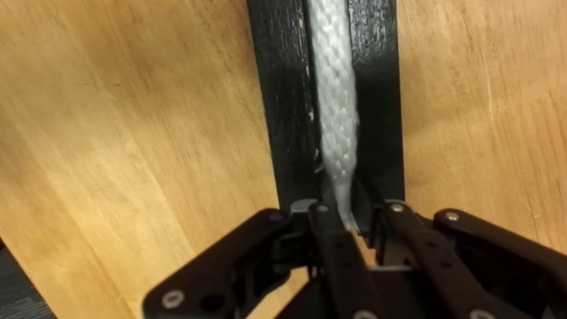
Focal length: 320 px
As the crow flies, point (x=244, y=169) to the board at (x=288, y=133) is 78 mm.
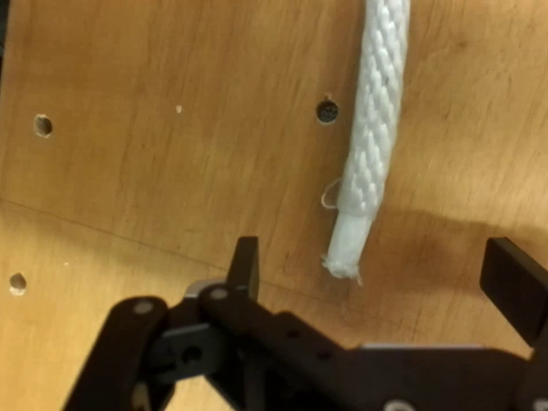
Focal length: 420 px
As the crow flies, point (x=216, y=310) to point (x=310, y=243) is 82 mm.
